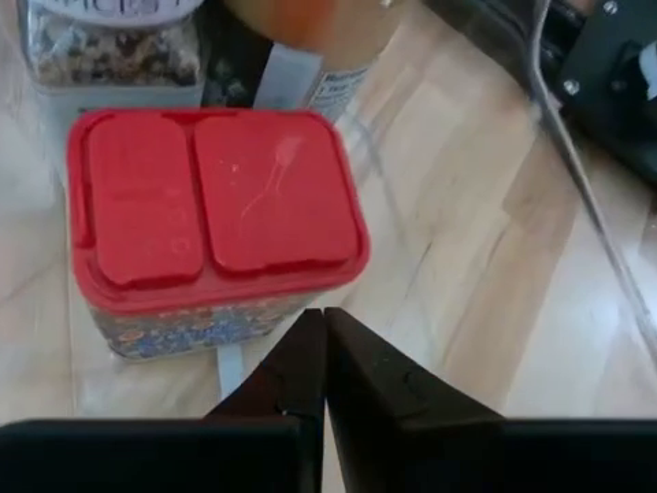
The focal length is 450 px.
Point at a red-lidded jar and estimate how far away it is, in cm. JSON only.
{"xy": [219, 230], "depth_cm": 9.1}
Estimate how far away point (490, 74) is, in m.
0.277
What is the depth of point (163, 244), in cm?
8.7
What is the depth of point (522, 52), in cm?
28.5
